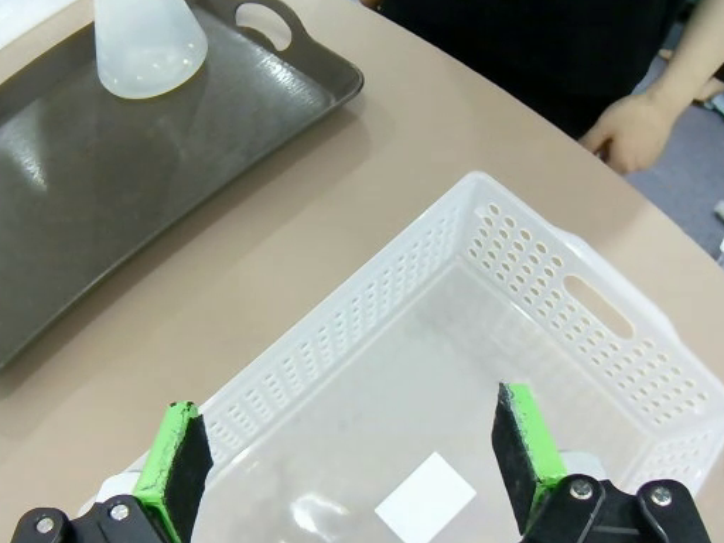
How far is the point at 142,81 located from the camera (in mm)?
396

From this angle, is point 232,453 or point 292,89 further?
point 292,89

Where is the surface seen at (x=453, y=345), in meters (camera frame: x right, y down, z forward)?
(0.059, 0.047, 0.324)

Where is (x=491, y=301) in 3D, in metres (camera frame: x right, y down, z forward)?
(0.087, 0.020, 0.339)

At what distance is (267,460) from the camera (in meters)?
0.29

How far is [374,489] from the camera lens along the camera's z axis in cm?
28.1

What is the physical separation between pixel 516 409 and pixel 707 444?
201 mm

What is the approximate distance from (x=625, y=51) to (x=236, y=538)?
548 millimetres

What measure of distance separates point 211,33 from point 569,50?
360mm

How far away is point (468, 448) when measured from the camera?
0.964ft

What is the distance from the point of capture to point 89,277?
33.4 centimetres

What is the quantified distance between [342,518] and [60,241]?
28.6 centimetres

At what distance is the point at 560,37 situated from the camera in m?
0.46

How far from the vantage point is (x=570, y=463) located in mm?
102

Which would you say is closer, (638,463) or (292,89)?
(638,463)

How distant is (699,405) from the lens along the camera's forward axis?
253mm

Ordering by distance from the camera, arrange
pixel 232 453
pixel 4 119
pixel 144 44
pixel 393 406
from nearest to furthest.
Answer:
1. pixel 232 453
2. pixel 393 406
3. pixel 144 44
4. pixel 4 119

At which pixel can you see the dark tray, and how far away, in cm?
(72, 204), 36.2 cm
